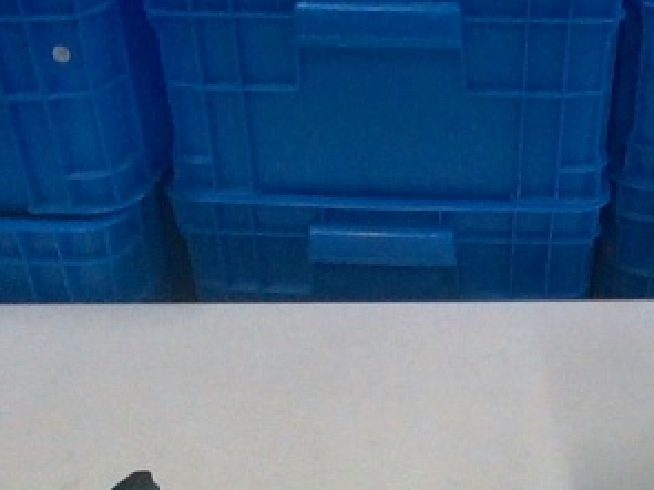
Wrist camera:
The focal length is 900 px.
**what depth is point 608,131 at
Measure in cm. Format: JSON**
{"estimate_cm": 65.0}

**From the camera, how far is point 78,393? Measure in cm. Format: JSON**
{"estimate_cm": 54.7}

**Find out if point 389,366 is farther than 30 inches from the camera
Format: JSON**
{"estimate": false}

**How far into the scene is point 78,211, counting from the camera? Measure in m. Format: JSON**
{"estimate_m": 0.622}

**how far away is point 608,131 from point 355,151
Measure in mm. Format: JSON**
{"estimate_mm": 192}

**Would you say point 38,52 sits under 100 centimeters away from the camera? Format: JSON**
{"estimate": true}

